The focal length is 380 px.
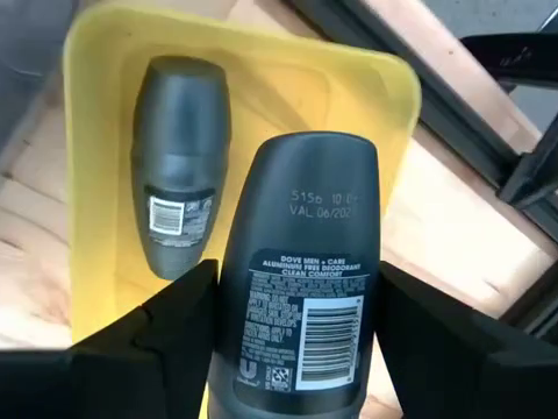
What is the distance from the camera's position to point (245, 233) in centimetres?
8.3

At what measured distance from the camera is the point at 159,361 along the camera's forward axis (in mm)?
59

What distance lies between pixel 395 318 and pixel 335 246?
2.5cm

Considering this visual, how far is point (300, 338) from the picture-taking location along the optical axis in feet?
0.251

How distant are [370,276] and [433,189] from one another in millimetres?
175

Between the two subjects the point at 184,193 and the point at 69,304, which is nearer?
the point at 184,193

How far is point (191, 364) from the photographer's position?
0.248 ft

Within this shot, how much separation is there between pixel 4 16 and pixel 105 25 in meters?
0.070

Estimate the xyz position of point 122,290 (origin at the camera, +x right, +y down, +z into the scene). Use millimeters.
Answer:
(-89, 46, 208)

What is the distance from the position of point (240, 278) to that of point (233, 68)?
12.7cm

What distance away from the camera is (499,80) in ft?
0.840

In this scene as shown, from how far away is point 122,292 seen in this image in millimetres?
209

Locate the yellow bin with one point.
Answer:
[374, 80]

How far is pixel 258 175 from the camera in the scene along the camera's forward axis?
0.084 m

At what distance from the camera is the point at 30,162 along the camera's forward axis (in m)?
0.177

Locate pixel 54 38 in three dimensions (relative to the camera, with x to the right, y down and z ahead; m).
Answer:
(-0.098, -0.074, 0.159)

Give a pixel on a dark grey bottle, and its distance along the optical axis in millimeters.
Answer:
[300, 268], 77 millimeters

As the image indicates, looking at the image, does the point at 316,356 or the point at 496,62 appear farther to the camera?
the point at 496,62
